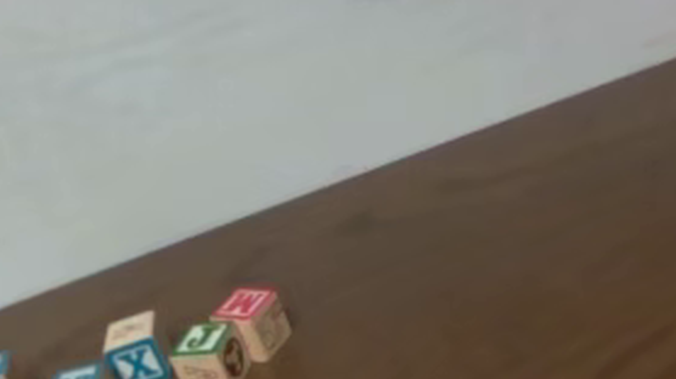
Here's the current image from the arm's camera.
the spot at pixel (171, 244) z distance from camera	62 centimetres
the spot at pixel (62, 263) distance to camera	61 centimetres
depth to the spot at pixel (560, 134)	59 centimetres
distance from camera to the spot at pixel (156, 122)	59 centimetres
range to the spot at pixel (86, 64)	56 centimetres
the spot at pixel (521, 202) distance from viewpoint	52 centimetres
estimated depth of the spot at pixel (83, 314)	56 centimetres
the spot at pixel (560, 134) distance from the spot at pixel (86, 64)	34 centimetres
